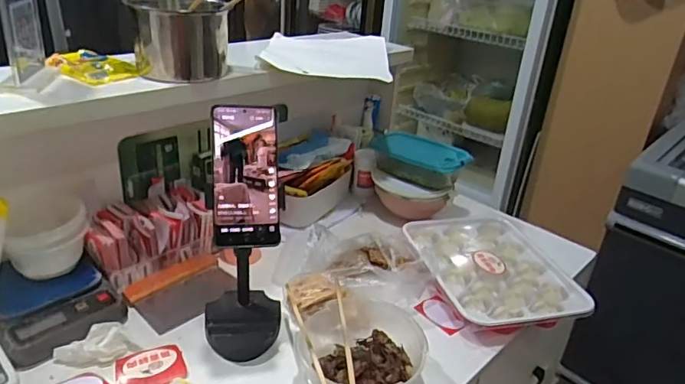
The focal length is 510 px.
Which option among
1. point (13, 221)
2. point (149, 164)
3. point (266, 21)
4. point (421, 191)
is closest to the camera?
point (13, 221)

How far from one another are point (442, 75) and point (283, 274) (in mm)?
1593

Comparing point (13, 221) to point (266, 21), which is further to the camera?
point (266, 21)

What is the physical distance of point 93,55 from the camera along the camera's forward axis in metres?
0.821

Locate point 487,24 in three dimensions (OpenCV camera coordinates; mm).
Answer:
(486, -563, 1719)

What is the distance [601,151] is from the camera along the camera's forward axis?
5.023 feet

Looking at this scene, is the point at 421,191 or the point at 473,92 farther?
the point at 473,92

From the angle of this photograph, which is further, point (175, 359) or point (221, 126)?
point (175, 359)

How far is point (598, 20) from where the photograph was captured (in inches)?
56.95

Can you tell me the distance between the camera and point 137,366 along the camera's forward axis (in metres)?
0.633

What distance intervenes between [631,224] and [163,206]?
118.6 centimetres

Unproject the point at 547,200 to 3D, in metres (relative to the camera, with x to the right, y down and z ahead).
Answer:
(0.692, 0.030, 1.736)

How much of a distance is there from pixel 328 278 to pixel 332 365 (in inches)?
5.14

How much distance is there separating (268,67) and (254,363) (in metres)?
0.476

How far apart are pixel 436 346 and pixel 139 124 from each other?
1.842ft

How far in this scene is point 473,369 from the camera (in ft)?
2.221

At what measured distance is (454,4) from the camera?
1.744 m

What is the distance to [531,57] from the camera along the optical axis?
1.543 meters

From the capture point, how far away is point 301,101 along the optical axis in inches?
41.65

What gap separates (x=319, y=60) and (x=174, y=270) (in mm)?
462

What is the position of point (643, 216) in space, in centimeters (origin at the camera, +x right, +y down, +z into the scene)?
(76.9, 6.4, 131.4)

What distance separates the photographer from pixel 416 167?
0.956 m

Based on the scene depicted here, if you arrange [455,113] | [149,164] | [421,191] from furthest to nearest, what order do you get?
[455,113] > [421,191] > [149,164]
